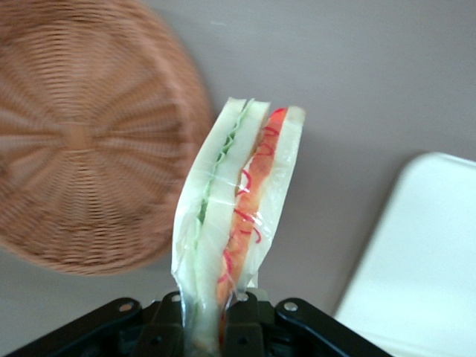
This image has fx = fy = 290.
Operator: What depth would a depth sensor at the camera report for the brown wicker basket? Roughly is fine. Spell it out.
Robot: Twelve inches.
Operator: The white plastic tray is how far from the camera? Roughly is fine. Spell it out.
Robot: Fourteen inches.
